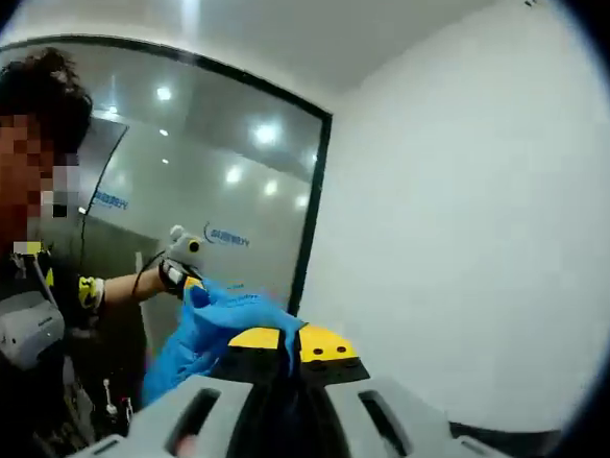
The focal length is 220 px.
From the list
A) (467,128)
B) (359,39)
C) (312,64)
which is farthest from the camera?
(312,64)

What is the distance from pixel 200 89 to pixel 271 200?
81.6 cm

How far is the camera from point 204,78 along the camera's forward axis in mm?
1005

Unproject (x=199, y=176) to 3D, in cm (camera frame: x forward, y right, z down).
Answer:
(98.1, -52.3, -25.8)

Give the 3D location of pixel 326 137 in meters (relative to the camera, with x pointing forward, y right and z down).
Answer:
(1.390, 0.154, -0.620)

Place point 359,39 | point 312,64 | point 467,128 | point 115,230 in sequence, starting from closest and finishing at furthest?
point 467,128 < point 115,230 < point 359,39 < point 312,64

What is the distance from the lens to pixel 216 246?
3.288 feet

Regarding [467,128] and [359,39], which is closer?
[467,128]

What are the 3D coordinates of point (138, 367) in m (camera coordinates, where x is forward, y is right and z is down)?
(0.706, -0.839, 0.731)

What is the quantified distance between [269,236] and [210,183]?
41.7 centimetres

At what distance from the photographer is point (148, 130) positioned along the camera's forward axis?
2.740 feet

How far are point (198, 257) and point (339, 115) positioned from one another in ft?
4.352

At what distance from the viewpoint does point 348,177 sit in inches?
43.31

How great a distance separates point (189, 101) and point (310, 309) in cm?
131.8

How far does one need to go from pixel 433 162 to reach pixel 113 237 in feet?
4.553

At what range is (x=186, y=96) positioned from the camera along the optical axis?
0.946 metres

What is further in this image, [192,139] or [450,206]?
[192,139]

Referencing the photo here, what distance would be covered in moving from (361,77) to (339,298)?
4.452ft

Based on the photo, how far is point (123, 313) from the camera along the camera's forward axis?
28.19 inches

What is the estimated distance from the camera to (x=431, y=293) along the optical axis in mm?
575

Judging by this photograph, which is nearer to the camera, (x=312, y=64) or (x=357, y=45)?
(x=357, y=45)

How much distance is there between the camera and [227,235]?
1037 millimetres

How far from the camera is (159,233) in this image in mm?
860
